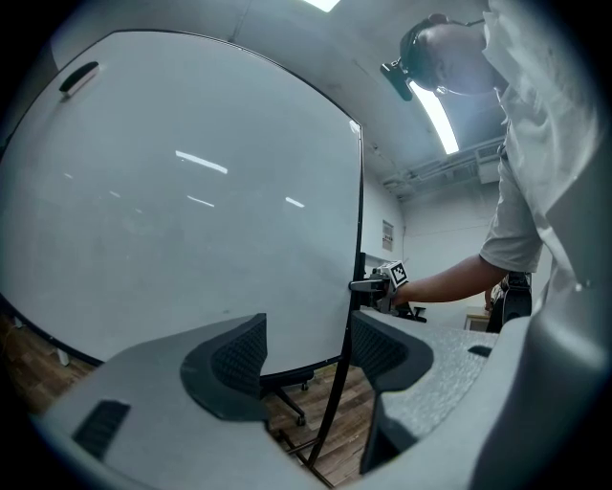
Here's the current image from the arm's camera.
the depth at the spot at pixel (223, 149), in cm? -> 18.8 centimetres
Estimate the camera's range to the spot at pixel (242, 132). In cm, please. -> 20.6 centimetres
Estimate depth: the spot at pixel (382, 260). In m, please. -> 2.672 metres
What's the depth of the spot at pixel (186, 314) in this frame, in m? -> 0.151 metres
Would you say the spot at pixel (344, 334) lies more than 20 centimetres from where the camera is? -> yes
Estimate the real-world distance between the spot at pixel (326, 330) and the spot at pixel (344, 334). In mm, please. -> 79 millimetres
